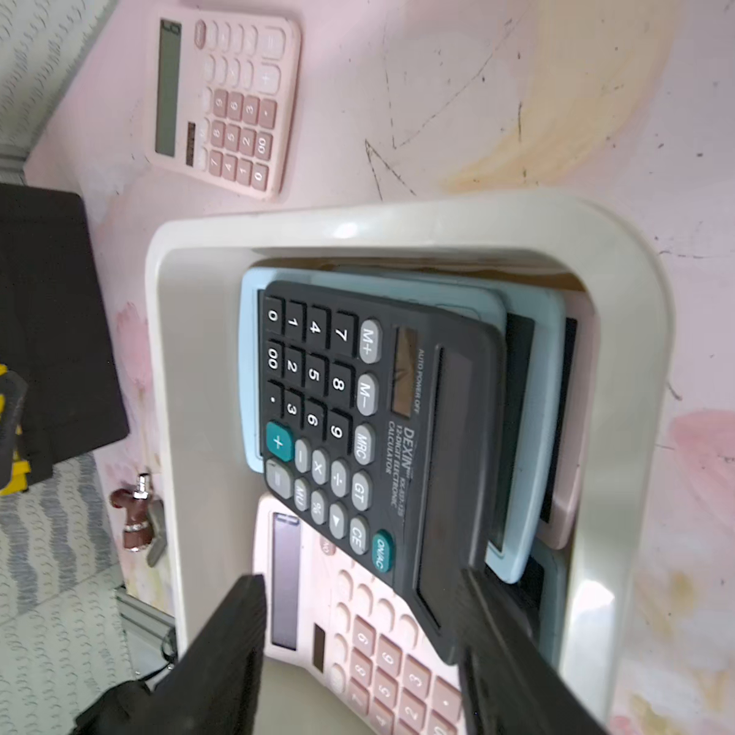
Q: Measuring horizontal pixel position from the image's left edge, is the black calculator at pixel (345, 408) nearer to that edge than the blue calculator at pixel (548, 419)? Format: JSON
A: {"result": "yes"}
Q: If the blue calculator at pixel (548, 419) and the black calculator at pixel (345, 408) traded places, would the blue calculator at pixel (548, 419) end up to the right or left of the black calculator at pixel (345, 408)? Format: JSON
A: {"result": "left"}
